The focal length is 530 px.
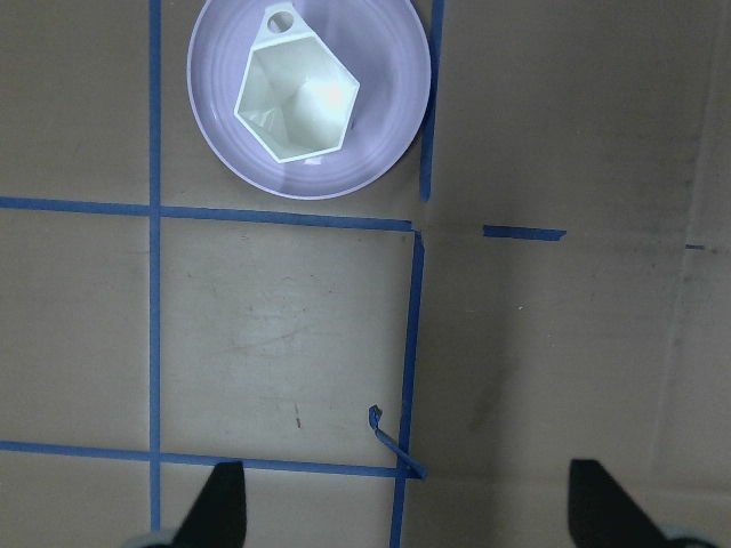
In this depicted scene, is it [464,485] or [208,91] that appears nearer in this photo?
[208,91]

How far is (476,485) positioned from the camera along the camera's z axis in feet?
1.685

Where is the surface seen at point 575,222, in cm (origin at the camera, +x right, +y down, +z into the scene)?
(18.2, -4.6, 47.0)

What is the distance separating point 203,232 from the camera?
0.478 meters

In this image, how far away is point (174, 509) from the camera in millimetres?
524

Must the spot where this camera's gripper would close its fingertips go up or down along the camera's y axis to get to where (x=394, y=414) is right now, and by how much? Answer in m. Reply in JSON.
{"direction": "down", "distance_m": 0.077}

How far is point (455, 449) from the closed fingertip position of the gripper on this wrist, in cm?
37.1

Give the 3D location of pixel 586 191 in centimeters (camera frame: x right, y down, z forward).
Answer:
(19.0, -7.2, 46.6)

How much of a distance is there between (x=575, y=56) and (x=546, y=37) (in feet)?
0.097

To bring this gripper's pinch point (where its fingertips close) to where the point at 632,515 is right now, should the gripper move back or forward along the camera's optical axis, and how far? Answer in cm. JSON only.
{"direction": "back", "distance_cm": 4.5}

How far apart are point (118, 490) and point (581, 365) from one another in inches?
18.35

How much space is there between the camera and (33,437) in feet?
1.688

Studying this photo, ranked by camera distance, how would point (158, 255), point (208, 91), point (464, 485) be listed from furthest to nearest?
point (464, 485) → point (158, 255) → point (208, 91)

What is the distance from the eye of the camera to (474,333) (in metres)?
0.489

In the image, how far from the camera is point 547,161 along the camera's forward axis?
462mm

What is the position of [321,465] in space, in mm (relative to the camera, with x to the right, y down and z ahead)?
(-48, 187, 513)

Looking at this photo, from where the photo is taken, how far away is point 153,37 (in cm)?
45.1

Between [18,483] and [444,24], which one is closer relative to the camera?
[444,24]

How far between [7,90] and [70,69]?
61 millimetres

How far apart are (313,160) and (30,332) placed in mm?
315

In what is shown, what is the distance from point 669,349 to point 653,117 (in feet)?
0.692

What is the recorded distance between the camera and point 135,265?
484 millimetres

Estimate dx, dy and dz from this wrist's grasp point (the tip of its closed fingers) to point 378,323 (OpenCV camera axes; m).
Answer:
(-0.004, -0.012, 0.329)

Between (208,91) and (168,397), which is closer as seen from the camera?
(208,91)

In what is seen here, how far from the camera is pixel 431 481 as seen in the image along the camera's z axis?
514 mm

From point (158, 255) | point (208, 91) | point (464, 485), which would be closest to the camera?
point (208, 91)

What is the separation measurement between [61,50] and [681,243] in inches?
22.45
